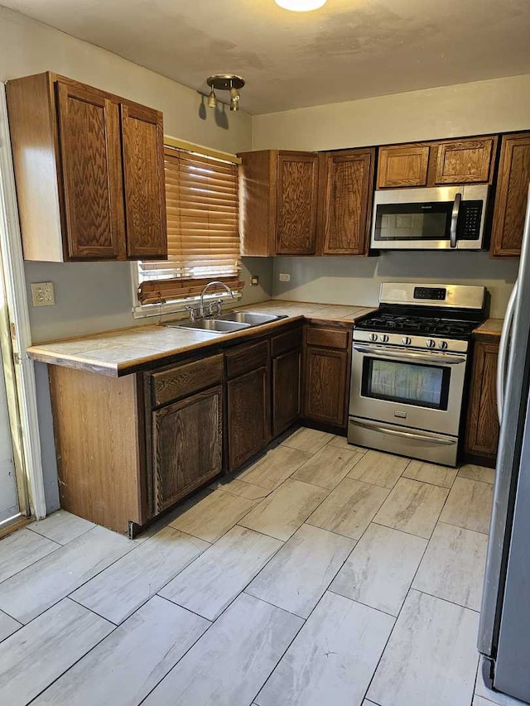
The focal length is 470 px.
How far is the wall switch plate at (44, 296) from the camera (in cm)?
232.8
